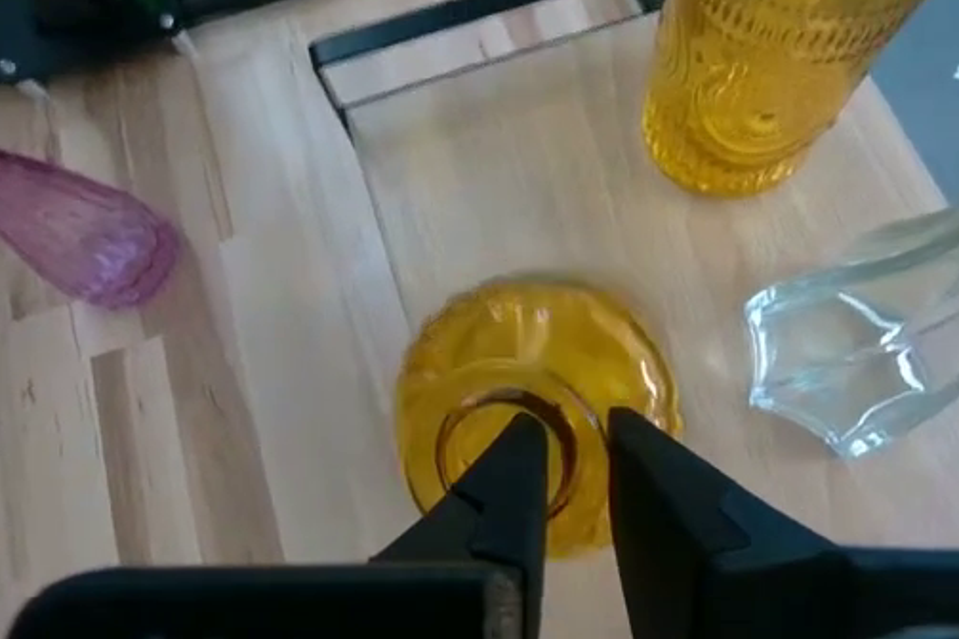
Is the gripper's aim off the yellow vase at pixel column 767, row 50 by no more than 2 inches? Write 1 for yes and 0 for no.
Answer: 0
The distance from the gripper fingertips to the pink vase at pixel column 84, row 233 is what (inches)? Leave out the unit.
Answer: 13.7
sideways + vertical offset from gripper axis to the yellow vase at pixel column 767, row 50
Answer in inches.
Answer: right: 2.1, up: 2.7
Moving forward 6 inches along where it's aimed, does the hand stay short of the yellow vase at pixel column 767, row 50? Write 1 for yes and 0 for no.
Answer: 0
